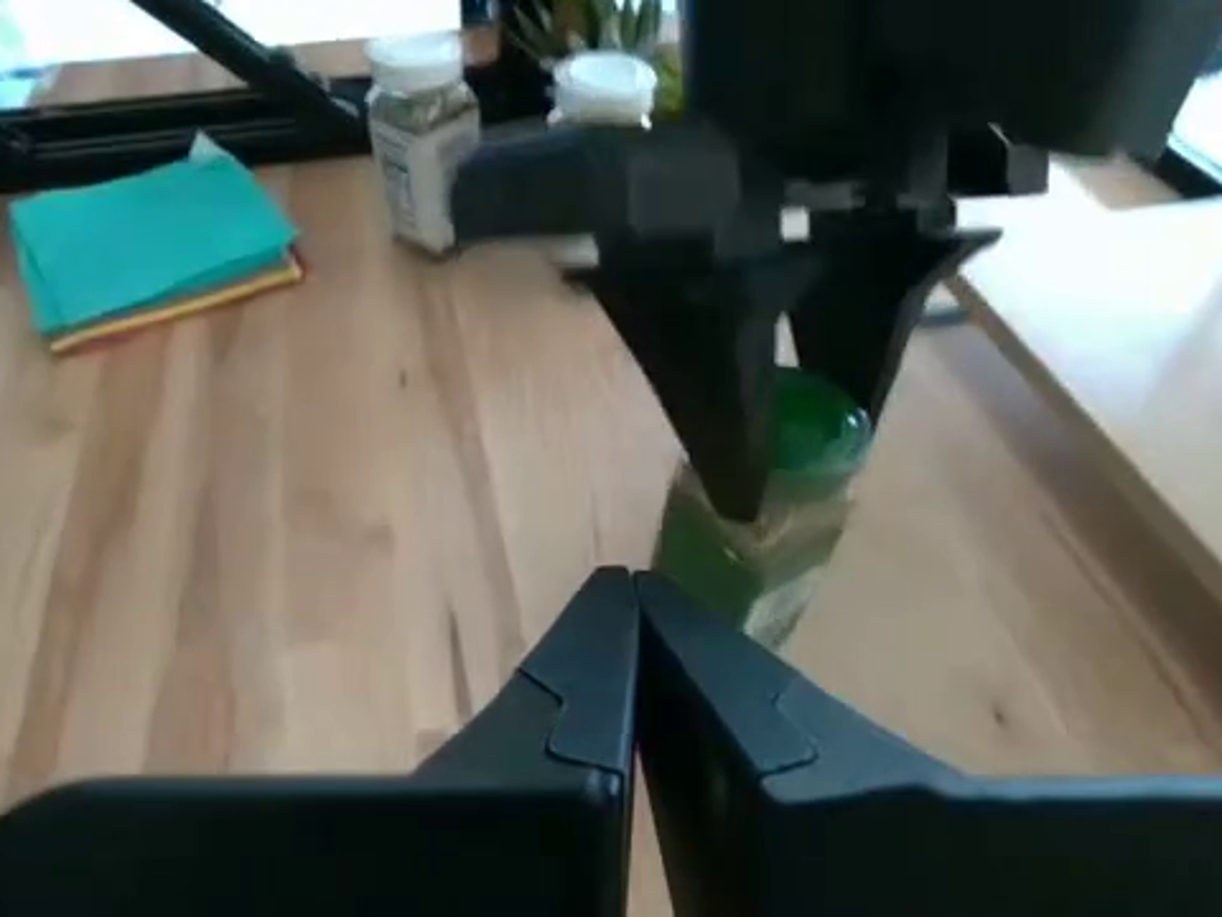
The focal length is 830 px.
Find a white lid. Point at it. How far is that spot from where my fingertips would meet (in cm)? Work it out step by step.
Where the fingertips would meet: at (634, 600), depth: about 10.9 cm
White lid: at (418, 62), depth: about 37.9 cm
Ahead = object depth - fingertip depth = 37.9 - 10.9 = 27.0 cm
Right of the fingertips: about -7.4 cm
Down from the fingertips: about -20.3 cm
Total distance = sqrt(ahead^2 + right^2 + down^2) = sqrt(27.0^2 + (-7.4)^2 + (-20.3)^2) = 34.6 cm
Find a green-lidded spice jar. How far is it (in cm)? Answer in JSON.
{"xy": [747, 564], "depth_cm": 22.7}
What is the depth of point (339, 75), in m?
0.596
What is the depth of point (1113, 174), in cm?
51.9
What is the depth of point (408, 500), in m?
0.346
